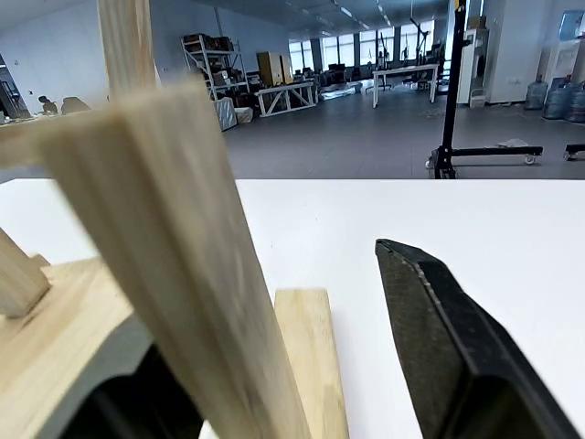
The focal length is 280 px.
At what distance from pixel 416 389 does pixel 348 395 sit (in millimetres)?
91

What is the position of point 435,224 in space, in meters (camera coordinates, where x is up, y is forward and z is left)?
(0.009, 0.276, -0.132)

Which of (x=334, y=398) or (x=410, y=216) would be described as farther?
(x=410, y=216)

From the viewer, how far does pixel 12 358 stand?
167mm

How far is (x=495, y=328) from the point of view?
0.185 ft

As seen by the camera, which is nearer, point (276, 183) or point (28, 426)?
point (28, 426)

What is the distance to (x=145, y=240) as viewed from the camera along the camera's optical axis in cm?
4.2

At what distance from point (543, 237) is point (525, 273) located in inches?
2.35

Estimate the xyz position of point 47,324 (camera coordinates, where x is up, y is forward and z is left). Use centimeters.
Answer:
(-6.2, 18.9, 17.5)

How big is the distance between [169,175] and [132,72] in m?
0.158

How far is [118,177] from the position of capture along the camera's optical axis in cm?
3.7

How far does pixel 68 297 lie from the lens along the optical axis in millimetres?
211

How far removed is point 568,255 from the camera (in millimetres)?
213

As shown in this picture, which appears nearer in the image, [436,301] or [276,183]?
[436,301]

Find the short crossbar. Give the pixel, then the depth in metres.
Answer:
(183,255), 0.045 metres

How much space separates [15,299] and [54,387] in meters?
0.094

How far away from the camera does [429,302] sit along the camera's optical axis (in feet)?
0.205

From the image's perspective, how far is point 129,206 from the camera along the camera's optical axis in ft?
0.127
